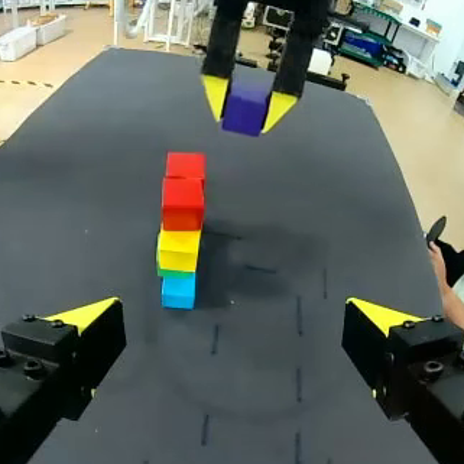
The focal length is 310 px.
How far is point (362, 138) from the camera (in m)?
0.562
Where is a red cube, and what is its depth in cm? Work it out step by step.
Position in the image: (182, 192)
Edges: (182, 178), (182, 230)
Span in the image = 230 - 178 = 52 px
Actual span ≈ 4.0 cm
Depth = focal length × actual span / span in the image = 310 × 4.0 / 52 = 23.8 cm
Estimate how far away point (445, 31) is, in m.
2.920
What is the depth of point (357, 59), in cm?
319.1
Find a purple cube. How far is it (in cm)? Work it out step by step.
Position in the image: (246, 101)
Edges: (225, 103), (266, 111)
Span in the image = √((266 - 225)² + (111 - 103)²) = 42 px
Actual span ≈ 3.2 cm
Depth = focal length × actual span / span in the image = 310 × 3.2 / 42 = 23.6 cm
